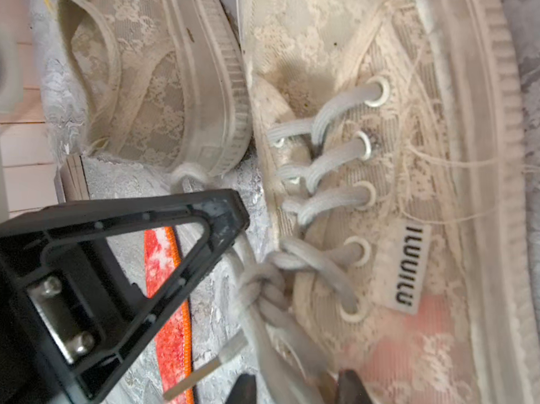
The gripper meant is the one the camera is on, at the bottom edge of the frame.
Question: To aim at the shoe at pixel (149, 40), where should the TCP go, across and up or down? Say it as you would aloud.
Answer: Left by eight centimetres, up by six centimetres

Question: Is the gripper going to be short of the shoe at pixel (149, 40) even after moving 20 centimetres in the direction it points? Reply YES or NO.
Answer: NO

